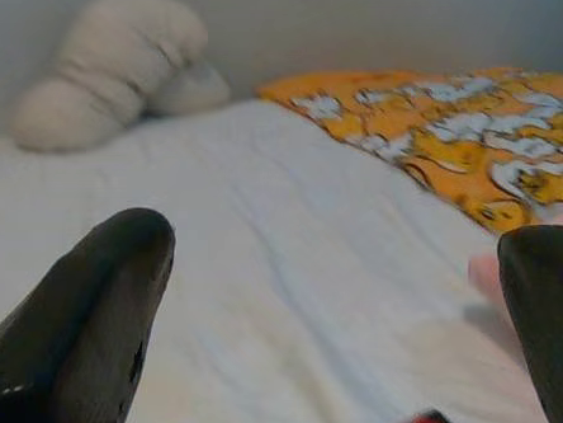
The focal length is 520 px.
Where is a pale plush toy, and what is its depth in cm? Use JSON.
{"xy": [129, 61], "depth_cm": 96.1}
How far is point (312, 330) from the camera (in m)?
0.45
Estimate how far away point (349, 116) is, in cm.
101.5
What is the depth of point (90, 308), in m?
0.07
